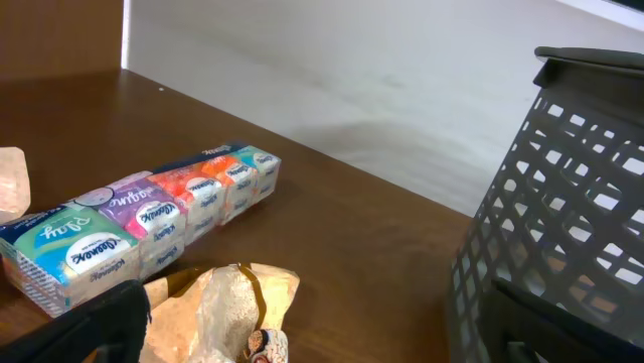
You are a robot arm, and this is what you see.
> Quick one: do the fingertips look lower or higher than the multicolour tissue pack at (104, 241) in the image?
In the image, the fingertips appear lower than the multicolour tissue pack at (104, 241).
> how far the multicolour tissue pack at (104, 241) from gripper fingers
Estimated at 0.201 metres.
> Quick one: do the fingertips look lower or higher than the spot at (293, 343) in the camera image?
In the camera image, the fingertips appear higher than the spot at (293, 343).
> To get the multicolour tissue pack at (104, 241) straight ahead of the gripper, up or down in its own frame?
Move down.
